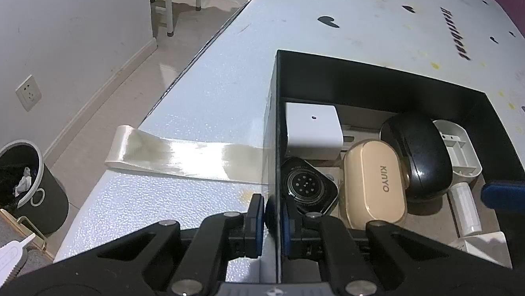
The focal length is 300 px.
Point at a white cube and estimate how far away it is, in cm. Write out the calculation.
Location: (312, 128)
Opposite edges: (286, 134), (343, 135)
Span in the image = sqrt((343 - 286)^2 + (135 - 134)^2) = 57 px
Real span: about 4.2 cm
Depth = focal length * real span / span in the image = 300 * 4.2 / 57 = 22.1 cm
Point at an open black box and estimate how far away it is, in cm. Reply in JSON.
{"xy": [353, 77], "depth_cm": 21.7}
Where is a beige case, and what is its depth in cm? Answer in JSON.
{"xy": [373, 188], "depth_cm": 17.4}
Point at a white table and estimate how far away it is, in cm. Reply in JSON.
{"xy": [353, 2], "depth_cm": 44.7}
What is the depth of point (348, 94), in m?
0.228
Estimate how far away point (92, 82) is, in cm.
103.5
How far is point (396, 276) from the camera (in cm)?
6.4
